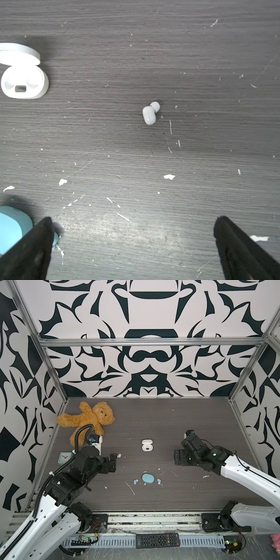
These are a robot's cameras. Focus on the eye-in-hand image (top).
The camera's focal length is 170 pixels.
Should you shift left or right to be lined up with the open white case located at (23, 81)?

left

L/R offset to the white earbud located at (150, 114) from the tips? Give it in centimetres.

Best guess: 1.8 cm to the right.

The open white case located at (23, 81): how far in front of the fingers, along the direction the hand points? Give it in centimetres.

That'd be 16.1 cm.

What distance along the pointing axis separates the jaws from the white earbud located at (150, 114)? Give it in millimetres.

The white earbud located at (150, 114): 131 mm.

